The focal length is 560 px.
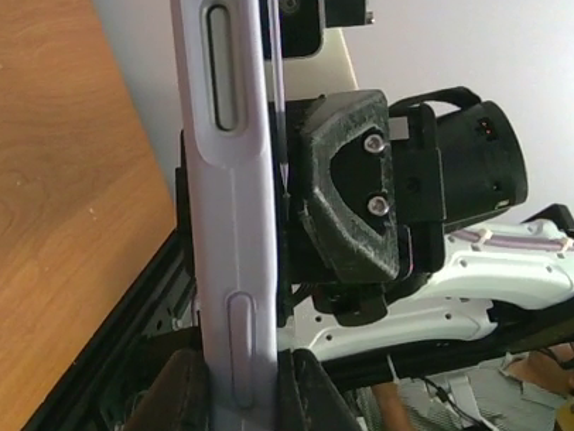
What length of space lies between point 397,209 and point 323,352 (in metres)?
0.315

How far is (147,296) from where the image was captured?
61.2 cm

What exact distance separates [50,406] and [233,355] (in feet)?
1.286

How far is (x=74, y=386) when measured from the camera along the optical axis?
44.5 cm

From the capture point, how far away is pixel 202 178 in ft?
0.238

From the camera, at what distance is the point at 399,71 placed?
74.2cm

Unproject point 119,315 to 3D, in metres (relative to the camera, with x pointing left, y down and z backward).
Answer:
(0.167, 0.100, -0.544)

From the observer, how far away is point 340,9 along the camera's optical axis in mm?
211

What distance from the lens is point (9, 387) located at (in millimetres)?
373

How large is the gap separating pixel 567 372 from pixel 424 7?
1.685ft

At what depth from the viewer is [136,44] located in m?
0.749

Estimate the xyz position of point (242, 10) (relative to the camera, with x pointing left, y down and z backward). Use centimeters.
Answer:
(0.6, -2.5, -6.7)

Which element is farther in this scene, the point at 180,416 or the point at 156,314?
the point at 156,314

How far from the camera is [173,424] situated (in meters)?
0.066

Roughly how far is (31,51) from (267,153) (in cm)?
53.3

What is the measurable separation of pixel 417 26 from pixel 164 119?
0.366 meters

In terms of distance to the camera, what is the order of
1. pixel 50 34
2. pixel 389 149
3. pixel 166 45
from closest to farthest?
pixel 389 149
pixel 50 34
pixel 166 45

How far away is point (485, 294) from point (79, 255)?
351 millimetres

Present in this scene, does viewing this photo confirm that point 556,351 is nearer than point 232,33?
No

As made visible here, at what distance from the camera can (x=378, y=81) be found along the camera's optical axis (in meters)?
0.749

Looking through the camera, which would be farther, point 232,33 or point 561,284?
point 561,284

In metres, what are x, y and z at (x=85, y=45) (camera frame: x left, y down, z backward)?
(0.245, -0.206, -0.641)

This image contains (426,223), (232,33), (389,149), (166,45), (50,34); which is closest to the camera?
(232,33)
